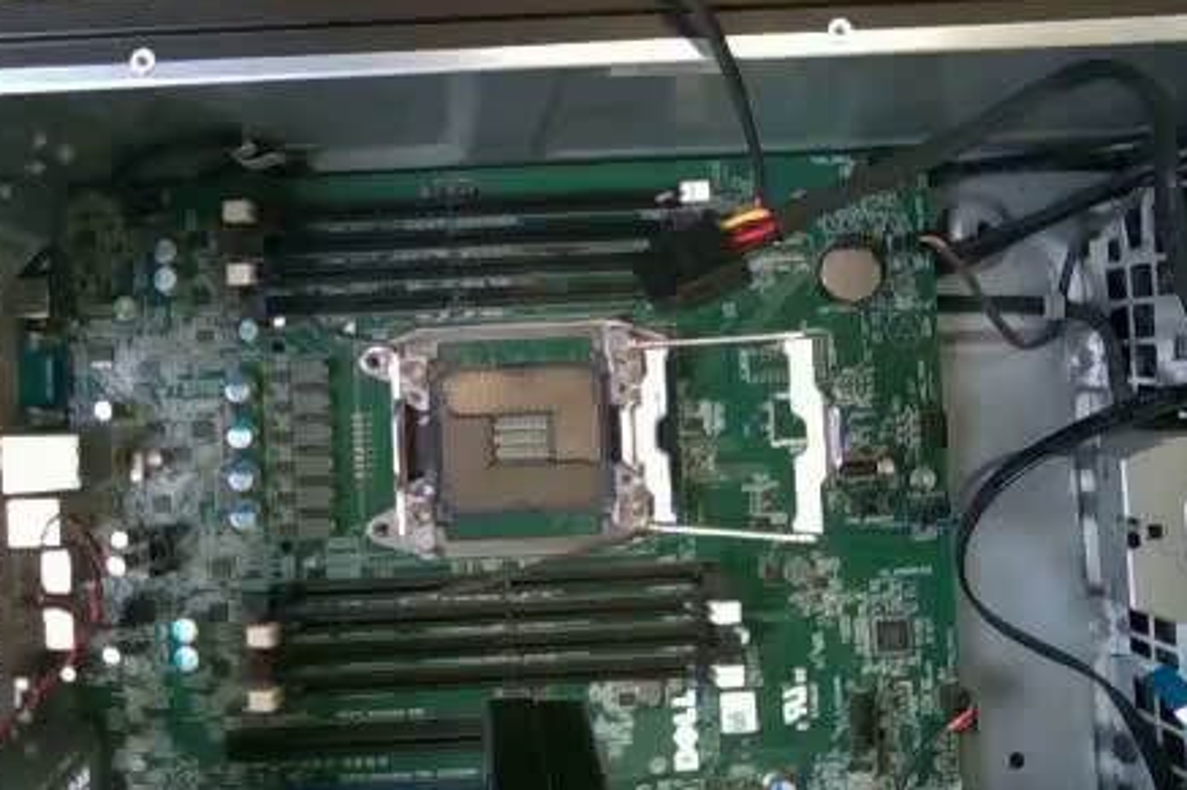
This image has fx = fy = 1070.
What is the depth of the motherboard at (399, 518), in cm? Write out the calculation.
True span ≈ 28.6 cm
Endpoints: (89, 533), (944, 493)
Span in the image = √((944 − 89)² + (533 − 493)²) = 856 px
Depth = focal length × true span ÷ span in the image = 1070 × 28.6 ÷ 856 = 35.8 cm
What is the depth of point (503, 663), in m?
0.354
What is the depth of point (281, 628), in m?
0.349
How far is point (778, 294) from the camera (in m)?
0.360
